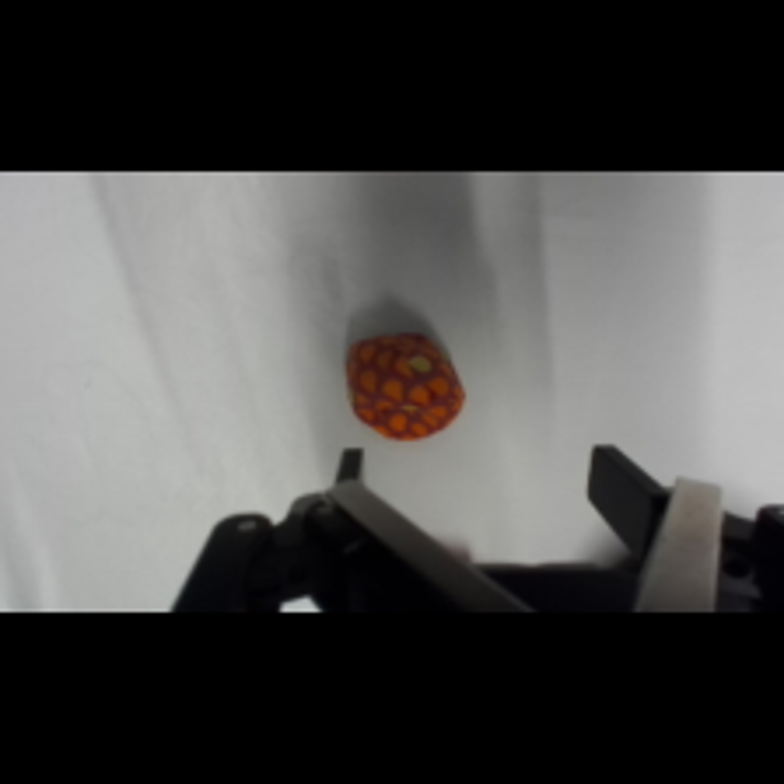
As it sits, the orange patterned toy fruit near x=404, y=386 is 5.6 centimetres tall.
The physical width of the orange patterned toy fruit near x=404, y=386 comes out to 5.6 centimetres.
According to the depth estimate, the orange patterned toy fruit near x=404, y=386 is 21.6 centimetres from the camera.
